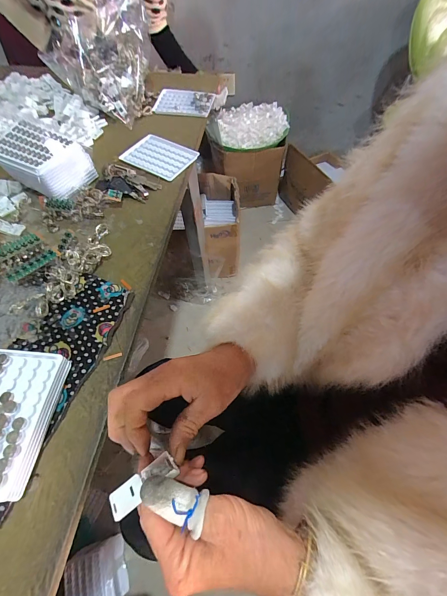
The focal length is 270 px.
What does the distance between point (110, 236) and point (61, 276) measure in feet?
0.326

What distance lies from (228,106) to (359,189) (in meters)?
1.274

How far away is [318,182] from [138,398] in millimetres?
1373

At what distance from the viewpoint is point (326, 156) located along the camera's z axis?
138.9 cm

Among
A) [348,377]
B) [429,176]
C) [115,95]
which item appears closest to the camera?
[429,176]

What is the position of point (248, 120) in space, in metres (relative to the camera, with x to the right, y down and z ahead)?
(0.109, -0.786, 1.208)

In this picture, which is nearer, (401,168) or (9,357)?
(401,168)

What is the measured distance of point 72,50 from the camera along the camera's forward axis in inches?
23.61

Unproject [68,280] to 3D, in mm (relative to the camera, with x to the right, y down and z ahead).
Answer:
(-213, -25, 376)

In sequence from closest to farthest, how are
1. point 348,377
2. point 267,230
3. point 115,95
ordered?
point 348,377
point 115,95
point 267,230

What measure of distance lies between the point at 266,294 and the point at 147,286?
0.563ft

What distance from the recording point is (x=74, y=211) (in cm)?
43.2

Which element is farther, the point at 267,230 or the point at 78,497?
the point at 267,230

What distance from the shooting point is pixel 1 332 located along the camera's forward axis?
0.342m

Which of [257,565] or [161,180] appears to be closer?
[257,565]

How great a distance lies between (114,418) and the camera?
231mm

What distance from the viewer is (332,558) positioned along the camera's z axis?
0.192 metres

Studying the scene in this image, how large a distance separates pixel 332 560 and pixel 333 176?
1.523m

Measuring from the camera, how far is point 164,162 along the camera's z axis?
1.667 feet

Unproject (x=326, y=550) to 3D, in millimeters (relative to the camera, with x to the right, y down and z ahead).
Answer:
(74, 181, 195)

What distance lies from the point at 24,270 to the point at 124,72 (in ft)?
1.653

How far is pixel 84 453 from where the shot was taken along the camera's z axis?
28.0 centimetres

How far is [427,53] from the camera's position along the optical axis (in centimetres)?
97.4
